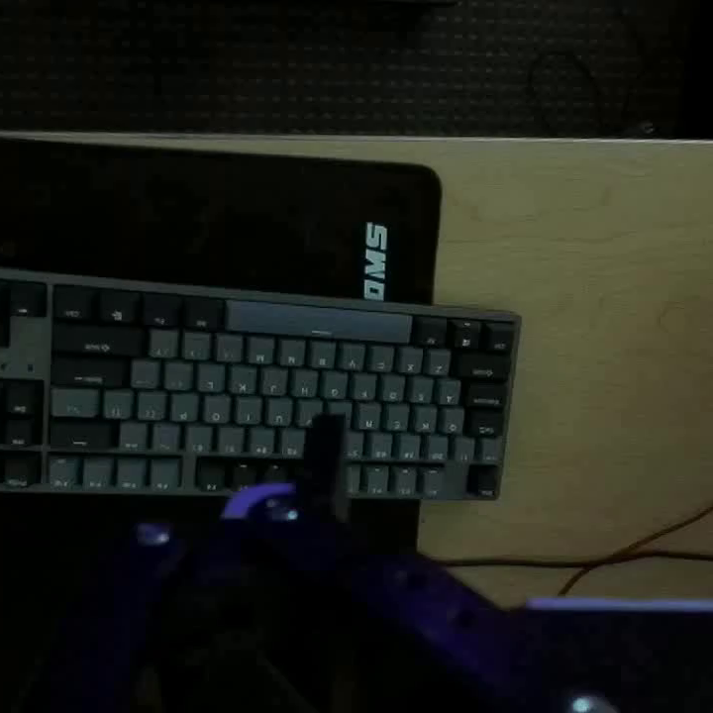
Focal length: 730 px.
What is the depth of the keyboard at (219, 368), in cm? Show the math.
Physical size ≈ 12.8 cm
Opposite edges: (215, 495), (222, 289)
Size in the image = √((222 − 215)² + (495 − 289)²) = 206 px
Depth = focal length × physical size ÷ size in the image = 730 × 12.8 ÷ 206 = 45.4 cm
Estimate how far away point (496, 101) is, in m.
1.313
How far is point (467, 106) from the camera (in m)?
1.306
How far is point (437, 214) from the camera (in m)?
0.478
